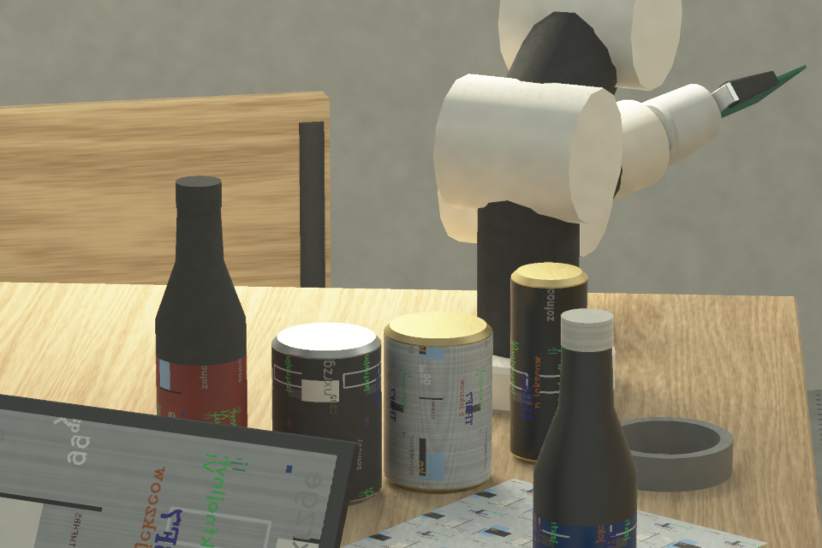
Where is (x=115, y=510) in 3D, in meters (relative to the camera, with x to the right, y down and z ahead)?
(-0.166, 0.133, 2.123)

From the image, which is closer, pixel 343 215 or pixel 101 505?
pixel 101 505

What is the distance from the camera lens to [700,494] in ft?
8.429

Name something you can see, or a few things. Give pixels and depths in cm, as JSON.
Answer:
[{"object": "bottle", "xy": [586, 448], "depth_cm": 215.3}]

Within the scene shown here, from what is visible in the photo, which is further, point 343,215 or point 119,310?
point 343,215

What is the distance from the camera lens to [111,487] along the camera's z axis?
2.127m

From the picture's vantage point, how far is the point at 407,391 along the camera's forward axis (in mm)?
2553

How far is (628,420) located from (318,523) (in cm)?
60.8

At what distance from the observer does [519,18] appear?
9.184ft

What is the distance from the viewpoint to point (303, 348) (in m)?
2.519

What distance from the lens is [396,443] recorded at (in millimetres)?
2570

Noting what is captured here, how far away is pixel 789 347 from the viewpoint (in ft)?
9.539

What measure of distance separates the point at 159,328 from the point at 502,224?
1.168 ft

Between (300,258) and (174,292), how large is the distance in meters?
1.691

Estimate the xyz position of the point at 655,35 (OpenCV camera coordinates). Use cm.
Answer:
(18.1, -17.6, 280.4)

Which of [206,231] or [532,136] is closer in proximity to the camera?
[206,231]

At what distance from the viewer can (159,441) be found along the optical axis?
2.124m

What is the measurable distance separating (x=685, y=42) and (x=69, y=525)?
12.148 feet
